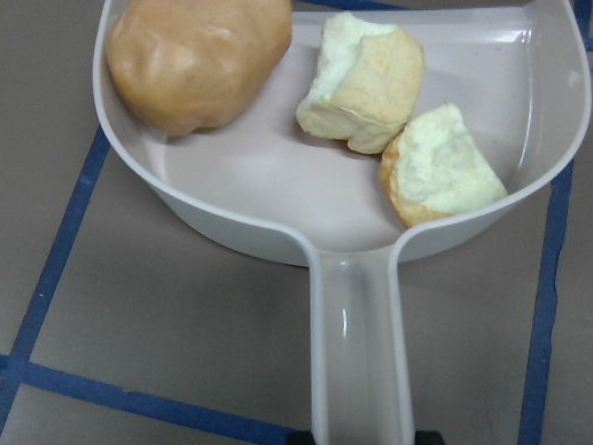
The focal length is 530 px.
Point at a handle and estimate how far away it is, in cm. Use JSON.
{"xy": [361, 404], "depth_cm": 14.0}
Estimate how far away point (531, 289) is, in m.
0.258
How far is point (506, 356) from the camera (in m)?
0.248
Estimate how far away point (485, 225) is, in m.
0.199
